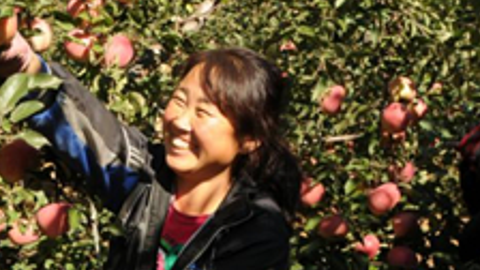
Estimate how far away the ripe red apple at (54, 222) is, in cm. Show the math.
Opposite edges: (52, 202), (52, 238)
Actual size ≈ 9.0 cm
Apparent size = 238 - 202 = 36 px
Focal length ≈ 840 px
Depth = focal length × actual size / apparent size = 840 × 9.0 / 36 = 210.0 cm
